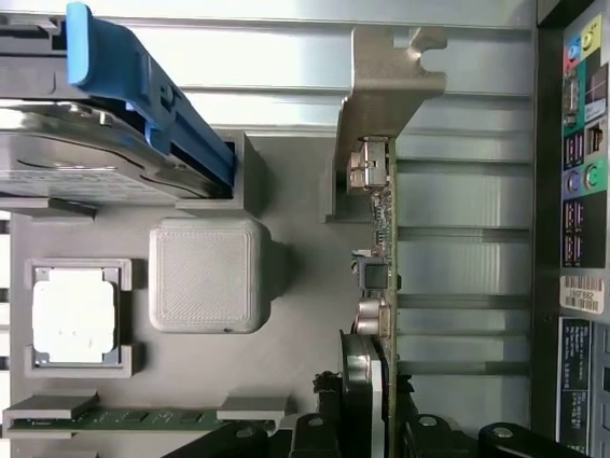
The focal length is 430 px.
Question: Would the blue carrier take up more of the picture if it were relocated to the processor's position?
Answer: no

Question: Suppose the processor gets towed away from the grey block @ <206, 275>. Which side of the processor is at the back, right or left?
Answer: right

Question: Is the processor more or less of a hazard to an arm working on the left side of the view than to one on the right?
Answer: more

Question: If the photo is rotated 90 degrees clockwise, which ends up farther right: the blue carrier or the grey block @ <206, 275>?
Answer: the blue carrier

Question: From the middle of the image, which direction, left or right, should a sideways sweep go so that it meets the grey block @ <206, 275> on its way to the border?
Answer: left

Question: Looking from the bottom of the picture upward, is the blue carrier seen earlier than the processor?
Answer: no

